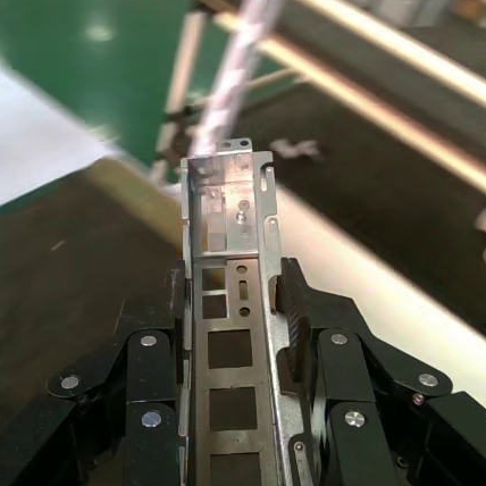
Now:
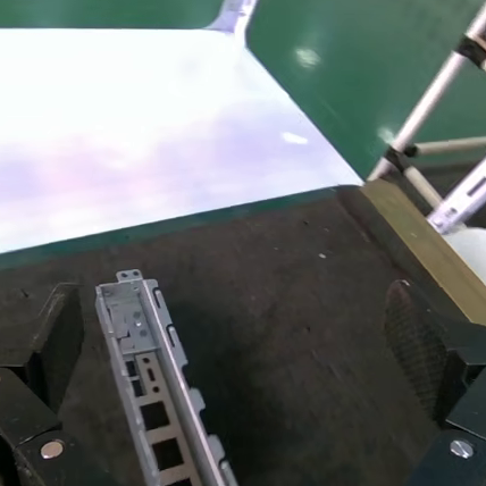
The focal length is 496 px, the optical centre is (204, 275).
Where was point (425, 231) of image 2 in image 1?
[152, 192]
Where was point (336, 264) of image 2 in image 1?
[72, 248]
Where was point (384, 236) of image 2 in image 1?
[117, 209]
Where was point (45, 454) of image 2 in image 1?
on the gripper
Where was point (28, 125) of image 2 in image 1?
out of view
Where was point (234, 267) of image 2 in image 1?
out of view
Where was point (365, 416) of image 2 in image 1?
hidden
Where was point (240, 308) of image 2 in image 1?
out of view
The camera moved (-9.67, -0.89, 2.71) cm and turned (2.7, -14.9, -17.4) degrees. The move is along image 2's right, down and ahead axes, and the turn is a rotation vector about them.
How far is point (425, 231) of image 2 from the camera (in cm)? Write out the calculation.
Same point in image 1: (152, 192)
Lens distortion: small
Without the rotation = (152, 192) rotated by (-2.7, 14.9, 17.4) degrees = (304, 223)
Disparity in x = 304 − 425 = -121 px
Pixels from centre = 304 − 204 = 100 px
Depth = (focal length × move right − pixels from centre × move ahead) ÷ disparity = (496 × (-9.67) − 100 × 2.71) ÷ (-121) = (-4796.32 − 271) ÷ (-121) = -5067.32 ÷ (-121) = 41.9 cm
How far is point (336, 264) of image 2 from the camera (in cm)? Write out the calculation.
Same point in image 1: (72, 248)
Lens distortion: small
Without the rotation = (72, 248) rotated by (-2.7, 14.9, 17.4) degrees = (212, 254)
Disparity in x = 212 − 336 = -124 px
Pixels from centre = 212 − 204 = 8 px
Depth = (focal length × move right − pixels from centre × move ahead) ÷ disparity = (496 × (-9.67) − 8 × 2.71) ÷ (-124) = (-4796.32 − 21.68) ÷ (-124) = -4818 ÷ (-124) = 38.9 cm
